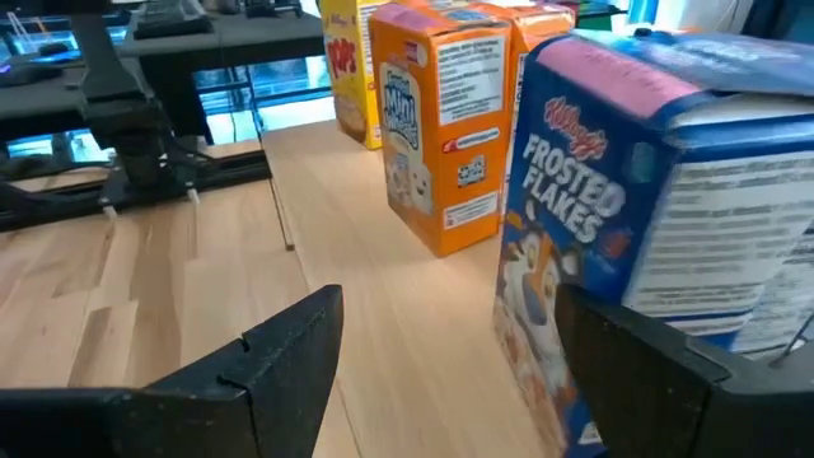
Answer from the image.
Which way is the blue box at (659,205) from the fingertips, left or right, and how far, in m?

0.035 m to the right, approximately.

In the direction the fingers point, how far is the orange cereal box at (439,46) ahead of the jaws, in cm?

Looks like 9.7 cm.

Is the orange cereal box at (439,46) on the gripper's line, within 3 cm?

No.

